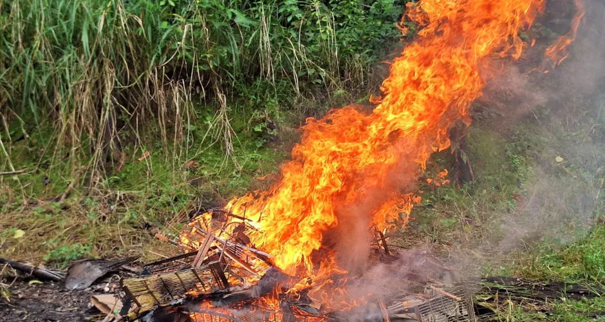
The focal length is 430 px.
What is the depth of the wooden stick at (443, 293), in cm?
352.5
